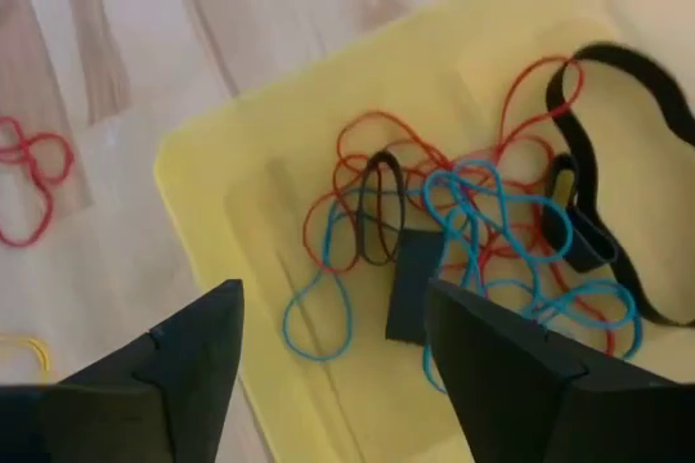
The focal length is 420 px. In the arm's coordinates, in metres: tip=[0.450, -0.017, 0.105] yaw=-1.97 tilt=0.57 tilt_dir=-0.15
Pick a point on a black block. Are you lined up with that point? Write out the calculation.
Black block: at (411, 290)
Going straight down, the gripper lands at: (358, 306)
Gap right in the image ≈ 0.025 m
Gap up in the image ≈ 0.007 m
Image right, in the arm's axes = (cos(yaw), sin(yaw)) = (cos(-1.97), sin(-1.97)) = (-0.389, -0.921)
Image up, in the arm's axes = (-sin(yaw), cos(yaw)) = (0.921, -0.389)
Move = gap right × image right + gap up × image up = 0.025 × (-0.389, -0.921) + 0.007 × (0.921, -0.389) = (-0.003, -0.026) m
Goal = tip + move = (0.450, -0.017) + (-0.003, -0.026) = (0.447, -0.043) m
Distance to move = √((-0.003)² + (-0.026)²) = 0.026 m
Lined up (within 0.02 m)? 0.026 ≥ 0.02, so no
